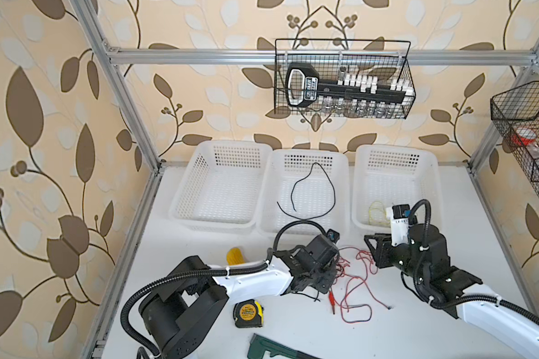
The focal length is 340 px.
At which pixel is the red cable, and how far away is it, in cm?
(364, 279), 93.8 cm
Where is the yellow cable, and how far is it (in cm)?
(369, 208), 108.0 cm
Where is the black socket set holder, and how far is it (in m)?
(304, 89), 0.861 m
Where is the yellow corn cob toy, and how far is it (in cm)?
(234, 255), 94.7 cm
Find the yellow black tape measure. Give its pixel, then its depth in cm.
(247, 313), 85.4 cm
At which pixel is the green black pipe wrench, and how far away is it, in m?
(258, 345), 0.819 m
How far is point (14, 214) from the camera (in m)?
0.652
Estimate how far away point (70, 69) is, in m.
0.821
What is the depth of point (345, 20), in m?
0.871
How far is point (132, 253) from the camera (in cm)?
102.3
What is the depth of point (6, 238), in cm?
64.0
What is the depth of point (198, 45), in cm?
92.6
